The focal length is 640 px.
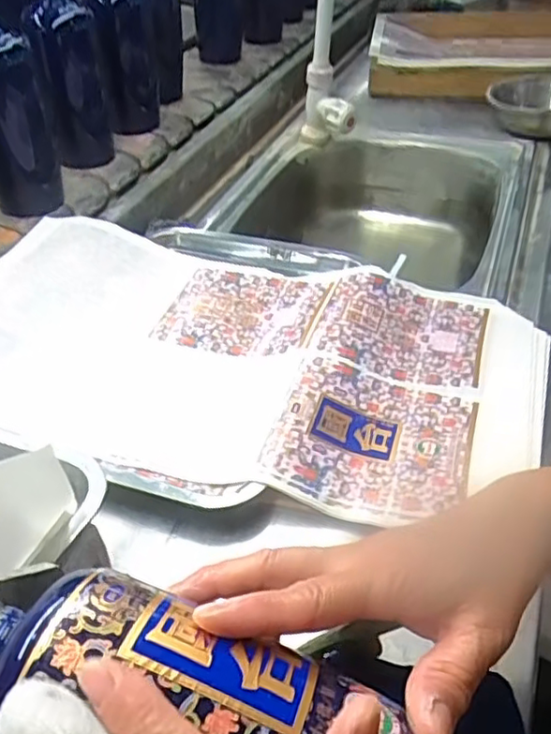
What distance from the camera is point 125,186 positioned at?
32.14 inches

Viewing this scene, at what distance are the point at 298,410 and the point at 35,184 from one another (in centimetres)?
46.8

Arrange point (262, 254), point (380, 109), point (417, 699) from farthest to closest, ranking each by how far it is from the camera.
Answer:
point (380, 109), point (262, 254), point (417, 699)

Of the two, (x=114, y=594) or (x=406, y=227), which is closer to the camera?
(x=114, y=594)

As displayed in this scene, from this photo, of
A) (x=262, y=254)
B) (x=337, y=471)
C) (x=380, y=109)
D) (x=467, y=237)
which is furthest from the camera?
(x=380, y=109)

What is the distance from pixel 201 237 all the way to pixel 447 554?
0.518m

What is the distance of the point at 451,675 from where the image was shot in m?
0.229

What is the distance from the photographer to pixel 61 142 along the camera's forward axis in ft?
2.756

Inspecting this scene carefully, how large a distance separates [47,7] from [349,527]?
69.5 centimetres

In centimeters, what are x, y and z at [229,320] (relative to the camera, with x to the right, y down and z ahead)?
(-4.3, -4.2, 61.1)

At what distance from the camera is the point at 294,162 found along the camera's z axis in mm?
988

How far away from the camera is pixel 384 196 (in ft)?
3.523

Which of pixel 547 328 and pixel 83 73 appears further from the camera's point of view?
pixel 83 73

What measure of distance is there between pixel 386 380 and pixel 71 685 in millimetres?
376

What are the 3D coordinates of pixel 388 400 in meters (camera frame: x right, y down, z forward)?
(0.090, 0.028, 0.509)

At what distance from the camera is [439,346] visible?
569 mm

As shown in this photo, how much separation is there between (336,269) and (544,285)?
0.211 metres

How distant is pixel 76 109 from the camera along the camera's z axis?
0.857 metres

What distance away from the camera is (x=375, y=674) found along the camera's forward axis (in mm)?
298

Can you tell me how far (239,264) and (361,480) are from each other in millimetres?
322

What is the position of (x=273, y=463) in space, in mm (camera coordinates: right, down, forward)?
(-2, 67, 437)

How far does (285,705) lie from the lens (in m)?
0.208

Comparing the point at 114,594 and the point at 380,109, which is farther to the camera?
the point at 380,109
